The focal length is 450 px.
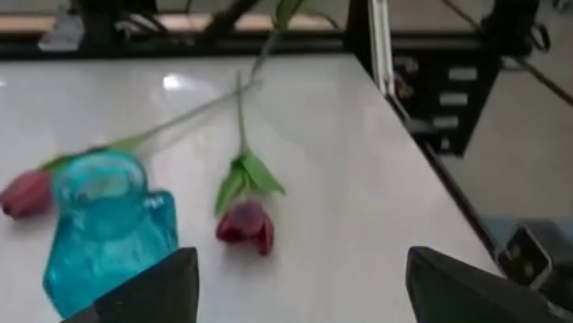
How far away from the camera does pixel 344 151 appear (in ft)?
1.572

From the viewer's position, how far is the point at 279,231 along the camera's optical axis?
0.377 metres

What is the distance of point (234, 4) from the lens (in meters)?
0.622

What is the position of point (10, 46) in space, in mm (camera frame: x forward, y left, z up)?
(611, 386, 161)

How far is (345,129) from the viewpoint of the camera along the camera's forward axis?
513mm

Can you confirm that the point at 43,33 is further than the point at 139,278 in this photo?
Yes

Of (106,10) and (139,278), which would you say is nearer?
(139,278)

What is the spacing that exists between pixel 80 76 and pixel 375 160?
393 millimetres

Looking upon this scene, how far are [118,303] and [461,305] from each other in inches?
2.42

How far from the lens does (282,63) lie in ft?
2.119

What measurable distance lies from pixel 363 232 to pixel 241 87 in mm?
282

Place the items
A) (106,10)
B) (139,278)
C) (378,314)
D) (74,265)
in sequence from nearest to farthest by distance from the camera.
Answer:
(139,278) < (74,265) < (378,314) < (106,10)

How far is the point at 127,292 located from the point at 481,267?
34.2 centimetres

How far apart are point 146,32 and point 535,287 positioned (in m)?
0.585

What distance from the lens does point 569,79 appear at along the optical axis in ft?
9.490

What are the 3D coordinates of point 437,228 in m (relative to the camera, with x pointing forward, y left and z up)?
(0.392, -0.131, -0.059)

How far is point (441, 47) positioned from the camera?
70.3 cm

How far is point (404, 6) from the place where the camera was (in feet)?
12.035

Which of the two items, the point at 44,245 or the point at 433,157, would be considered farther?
the point at 433,157

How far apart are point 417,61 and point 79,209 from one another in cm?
61.0

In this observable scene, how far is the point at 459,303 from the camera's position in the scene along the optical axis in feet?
0.271

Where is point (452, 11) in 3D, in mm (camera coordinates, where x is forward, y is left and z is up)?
(3623, -1288, 1157)

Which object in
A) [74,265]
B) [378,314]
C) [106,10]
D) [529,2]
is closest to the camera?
[74,265]
